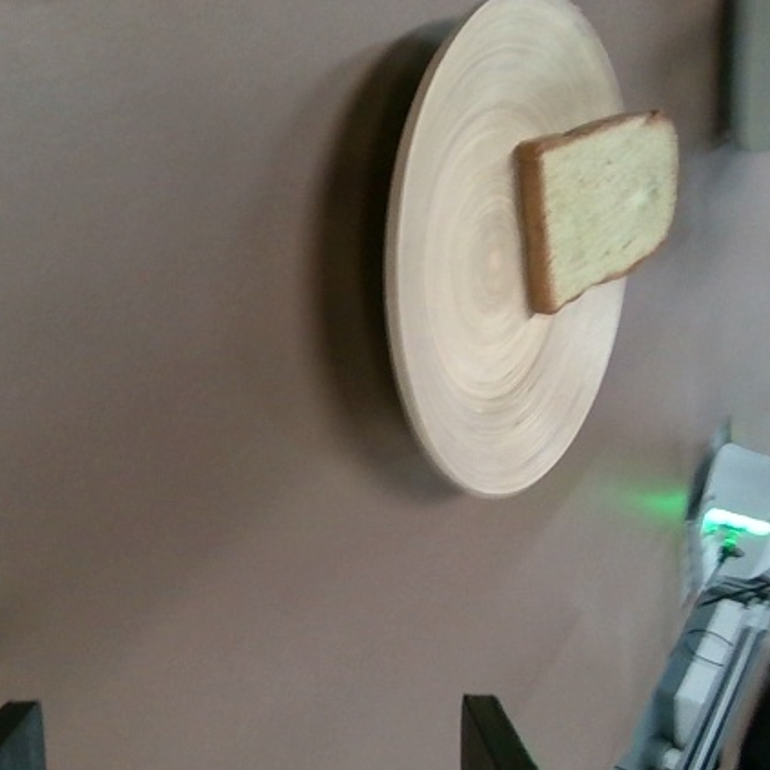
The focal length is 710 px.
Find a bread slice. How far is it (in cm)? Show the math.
Location: (596, 182)
Opposite edges: (592, 122), (608, 278)
Apparent size = √((608 − 592)² + (278 − 122)²) = 157 px
Actual size ≈ 11.0 cm
Distance from the camera = focal length × actual size ÷ apparent size = 710 × 11.0 ÷ 157 = 49.7 cm
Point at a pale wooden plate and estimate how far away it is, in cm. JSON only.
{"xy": [499, 381], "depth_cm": 48.7}
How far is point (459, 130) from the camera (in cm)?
39.4
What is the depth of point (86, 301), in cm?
27.0
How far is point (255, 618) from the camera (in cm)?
36.7
